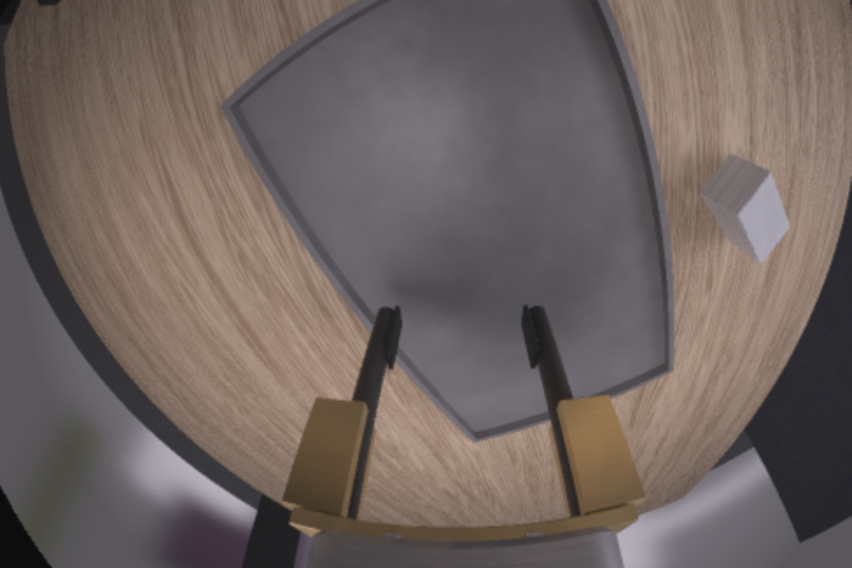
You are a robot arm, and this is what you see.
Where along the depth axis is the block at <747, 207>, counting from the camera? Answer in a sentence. It's about 0.127 m away.
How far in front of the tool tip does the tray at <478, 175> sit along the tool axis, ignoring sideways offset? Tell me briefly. About 0.027 m.
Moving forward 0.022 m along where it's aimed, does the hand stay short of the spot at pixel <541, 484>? yes
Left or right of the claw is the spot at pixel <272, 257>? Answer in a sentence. Pretty sure it's left.
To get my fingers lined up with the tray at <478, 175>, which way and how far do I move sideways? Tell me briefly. Just about 0.009 m right.
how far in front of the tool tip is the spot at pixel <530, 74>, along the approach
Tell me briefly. 0.027 m in the pointing direction.
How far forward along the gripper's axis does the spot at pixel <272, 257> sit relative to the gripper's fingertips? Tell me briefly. 0.028 m along the approach axis.
